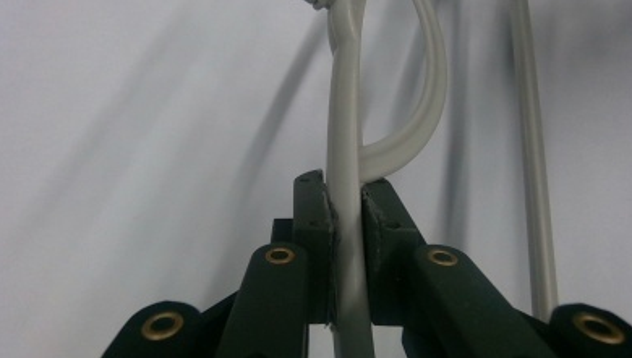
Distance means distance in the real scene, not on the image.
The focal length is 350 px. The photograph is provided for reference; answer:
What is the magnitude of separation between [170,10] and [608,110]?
11.59 inches

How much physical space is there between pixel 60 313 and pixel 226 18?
0.207m

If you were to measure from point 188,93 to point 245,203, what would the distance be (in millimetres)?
87

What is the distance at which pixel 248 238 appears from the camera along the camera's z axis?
178mm

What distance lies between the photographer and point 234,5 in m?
0.255

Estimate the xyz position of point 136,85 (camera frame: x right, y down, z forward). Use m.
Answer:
(-0.116, -0.061, 0.224)

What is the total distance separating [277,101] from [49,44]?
17.2 centimetres

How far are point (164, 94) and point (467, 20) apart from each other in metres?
0.210

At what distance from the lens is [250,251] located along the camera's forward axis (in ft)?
0.575

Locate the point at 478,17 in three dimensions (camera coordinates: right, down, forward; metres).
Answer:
(0.113, -0.113, 0.246)

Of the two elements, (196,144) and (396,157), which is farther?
(196,144)

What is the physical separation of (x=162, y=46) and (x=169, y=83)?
35mm

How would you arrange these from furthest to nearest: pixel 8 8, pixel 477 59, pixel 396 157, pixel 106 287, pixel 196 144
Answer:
pixel 8 8 → pixel 477 59 → pixel 196 144 → pixel 106 287 → pixel 396 157

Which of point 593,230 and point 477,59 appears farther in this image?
point 477,59

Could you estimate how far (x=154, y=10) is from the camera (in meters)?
0.255

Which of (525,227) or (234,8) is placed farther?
(234,8)

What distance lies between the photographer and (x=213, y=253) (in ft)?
0.575

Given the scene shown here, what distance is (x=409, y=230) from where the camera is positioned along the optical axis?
0.075m

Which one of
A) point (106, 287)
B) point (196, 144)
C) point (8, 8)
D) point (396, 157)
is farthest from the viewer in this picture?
point (8, 8)

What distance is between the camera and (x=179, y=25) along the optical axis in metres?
0.248

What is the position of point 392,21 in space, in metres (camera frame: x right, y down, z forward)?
(0.053, -0.110, 0.245)

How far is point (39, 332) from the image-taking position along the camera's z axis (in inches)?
6.27

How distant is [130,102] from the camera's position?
21.7 cm
